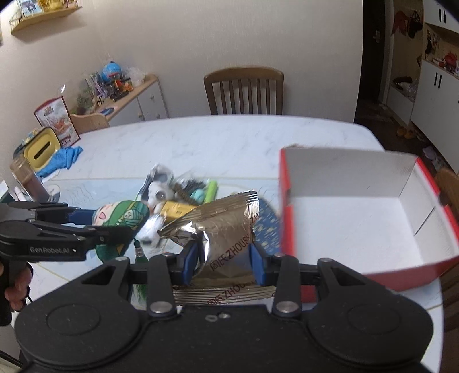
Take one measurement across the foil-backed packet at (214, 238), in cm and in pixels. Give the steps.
Actual span ≈ 5.7 cm
Edge pixels: (205, 203), (226, 285)
Apparent span = √((226 - 205)² + (285 - 203)²) = 85 px
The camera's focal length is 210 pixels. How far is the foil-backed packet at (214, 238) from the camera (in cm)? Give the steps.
Distance from the camera = focal length · actual span / apparent span = 210 · 5.7 / 85 = 14.1 cm
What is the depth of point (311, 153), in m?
0.320
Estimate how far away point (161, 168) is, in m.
0.403
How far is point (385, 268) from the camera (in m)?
0.259
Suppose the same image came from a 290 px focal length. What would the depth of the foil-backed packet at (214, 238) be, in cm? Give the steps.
Distance from the camera = focal length · actual span / apparent span = 290 · 5.7 / 85 = 19.4 cm
